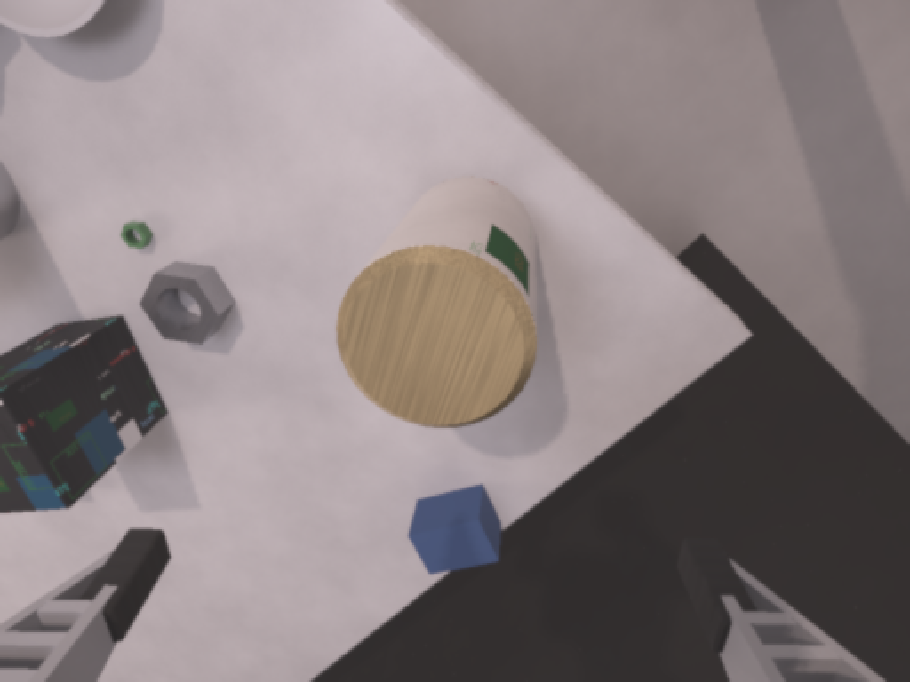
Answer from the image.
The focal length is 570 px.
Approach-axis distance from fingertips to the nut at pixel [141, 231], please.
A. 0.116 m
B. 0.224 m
B.
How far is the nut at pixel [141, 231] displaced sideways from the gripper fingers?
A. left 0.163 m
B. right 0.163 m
A.
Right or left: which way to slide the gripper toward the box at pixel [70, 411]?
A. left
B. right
A.
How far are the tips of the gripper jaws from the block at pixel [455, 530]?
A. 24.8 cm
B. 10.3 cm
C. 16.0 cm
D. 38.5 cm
A.
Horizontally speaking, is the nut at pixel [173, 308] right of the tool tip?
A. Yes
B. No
B.
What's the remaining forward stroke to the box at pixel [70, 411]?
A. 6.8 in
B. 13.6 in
A.
